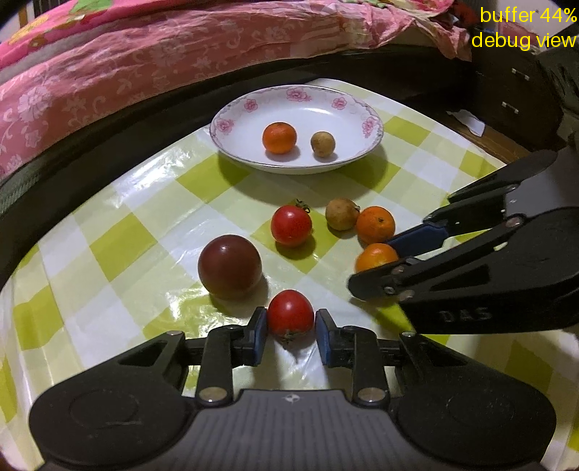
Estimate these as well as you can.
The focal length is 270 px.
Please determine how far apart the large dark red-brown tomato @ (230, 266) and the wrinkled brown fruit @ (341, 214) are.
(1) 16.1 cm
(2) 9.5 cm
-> (2) 9.5 cm
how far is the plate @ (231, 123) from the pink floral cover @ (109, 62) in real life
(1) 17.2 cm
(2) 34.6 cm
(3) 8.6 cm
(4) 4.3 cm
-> (1) 17.2 cm
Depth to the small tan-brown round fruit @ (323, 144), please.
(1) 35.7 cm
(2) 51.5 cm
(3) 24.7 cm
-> (3) 24.7 cm
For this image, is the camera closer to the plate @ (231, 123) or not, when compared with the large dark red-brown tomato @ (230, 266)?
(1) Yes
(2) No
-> (2) No
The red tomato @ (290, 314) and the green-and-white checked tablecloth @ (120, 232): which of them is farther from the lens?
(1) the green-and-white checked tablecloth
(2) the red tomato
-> (1) the green-and-white checked tablecloth
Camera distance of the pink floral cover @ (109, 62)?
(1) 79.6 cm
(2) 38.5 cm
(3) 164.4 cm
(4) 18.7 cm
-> (4) 18.7 cm
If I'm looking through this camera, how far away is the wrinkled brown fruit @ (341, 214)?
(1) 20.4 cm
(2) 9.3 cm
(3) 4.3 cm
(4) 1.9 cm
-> (1) 20.4 cm
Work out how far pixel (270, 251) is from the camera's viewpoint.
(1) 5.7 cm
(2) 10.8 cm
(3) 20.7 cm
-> (3) 20.7 cm
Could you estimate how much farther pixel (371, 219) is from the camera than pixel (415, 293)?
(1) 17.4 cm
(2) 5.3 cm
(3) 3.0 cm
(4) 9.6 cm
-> (4) 9.6 cm
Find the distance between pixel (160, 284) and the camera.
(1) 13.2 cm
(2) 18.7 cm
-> (2) 18.7 cm
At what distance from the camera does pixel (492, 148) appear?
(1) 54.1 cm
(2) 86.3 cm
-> (2) 86.3 cm
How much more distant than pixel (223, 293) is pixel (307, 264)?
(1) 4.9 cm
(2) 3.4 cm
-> (2) 3.4 cm
